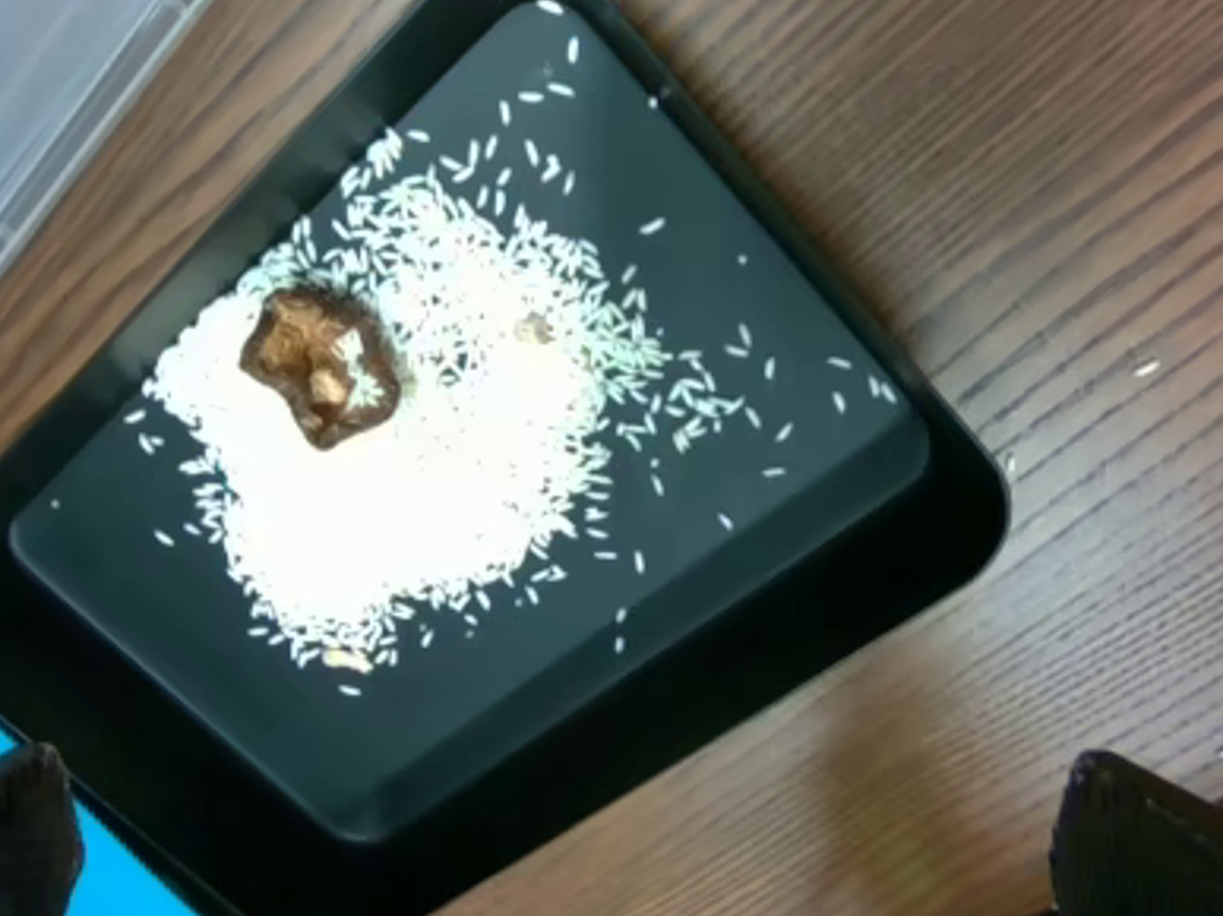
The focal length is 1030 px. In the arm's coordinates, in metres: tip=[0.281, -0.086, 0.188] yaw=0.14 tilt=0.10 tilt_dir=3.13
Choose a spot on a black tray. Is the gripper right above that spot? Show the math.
Black tray: pixel (320, 807)
Where the gripper would land: (636, 270)
Gap right in the image ~ -0.103 m
Gap up in the image ~ -0.196 m
Image right, in the arm's axes = (cos(yaw), sin(yaw)) = (cos(0.14), sin(0.14)) = (0.990, 0.140)
Image up, in the arm's axes = (-sin(yaw), cos(yaw)) = (-0.140, 0.990)
Move = gap right * image right + gap up * image up = -0.103 * (0.990, 0.140) + (-0.196) * (-0.140, 0.990) = (-0.075, -0.208) m
Target = tip + move = (0.281, -0.086) + (-0.075, -0.208) = (0.206, -0.294) m
Length of the move = sqrt((-0.075)**2 + (-0.208)**2) = 0.221 m
Lined up (within 0.02 m)? 0.221 >= 0.02, so no
